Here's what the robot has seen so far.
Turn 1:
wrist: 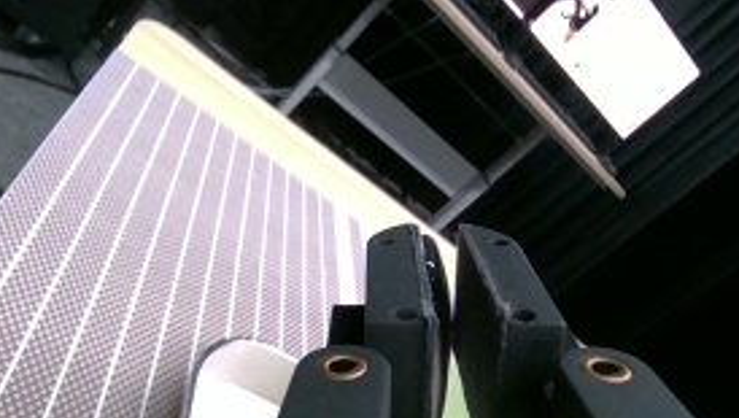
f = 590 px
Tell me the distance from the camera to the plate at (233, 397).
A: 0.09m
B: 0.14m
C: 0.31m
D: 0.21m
D
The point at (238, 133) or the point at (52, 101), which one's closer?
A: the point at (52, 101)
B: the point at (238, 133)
B
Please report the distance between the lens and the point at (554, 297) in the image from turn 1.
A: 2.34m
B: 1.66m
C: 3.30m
B
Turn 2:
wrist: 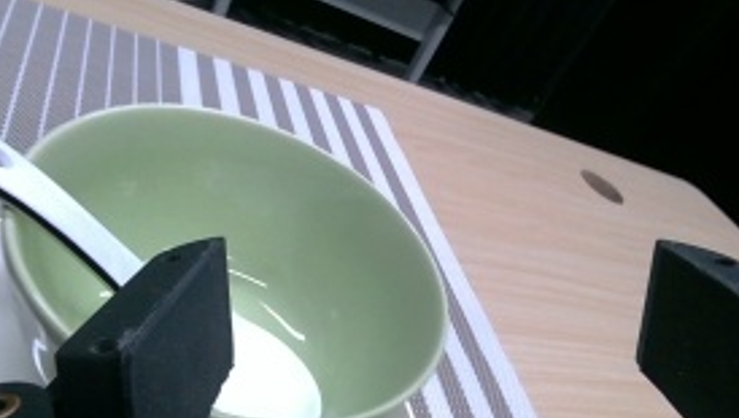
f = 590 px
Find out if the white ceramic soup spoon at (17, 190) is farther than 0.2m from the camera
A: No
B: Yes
A
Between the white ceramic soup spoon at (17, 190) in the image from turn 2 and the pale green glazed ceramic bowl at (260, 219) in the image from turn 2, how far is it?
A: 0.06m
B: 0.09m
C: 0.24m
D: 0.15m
B
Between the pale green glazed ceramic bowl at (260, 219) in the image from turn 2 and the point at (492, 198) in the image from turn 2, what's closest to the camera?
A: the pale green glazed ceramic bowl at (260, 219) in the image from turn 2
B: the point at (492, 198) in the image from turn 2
A
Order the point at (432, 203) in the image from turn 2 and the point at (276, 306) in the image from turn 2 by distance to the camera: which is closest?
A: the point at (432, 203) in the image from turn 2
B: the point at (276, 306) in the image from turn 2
B
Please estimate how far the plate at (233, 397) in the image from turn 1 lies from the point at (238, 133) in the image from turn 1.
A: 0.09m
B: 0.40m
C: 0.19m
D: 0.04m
C
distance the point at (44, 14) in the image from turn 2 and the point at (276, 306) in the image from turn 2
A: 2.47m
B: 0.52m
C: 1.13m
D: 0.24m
D
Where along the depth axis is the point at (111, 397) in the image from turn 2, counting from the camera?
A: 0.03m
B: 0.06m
B
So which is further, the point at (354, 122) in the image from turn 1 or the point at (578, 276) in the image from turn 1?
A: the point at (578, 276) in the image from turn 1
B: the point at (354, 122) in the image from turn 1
B
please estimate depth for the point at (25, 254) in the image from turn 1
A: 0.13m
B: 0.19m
B
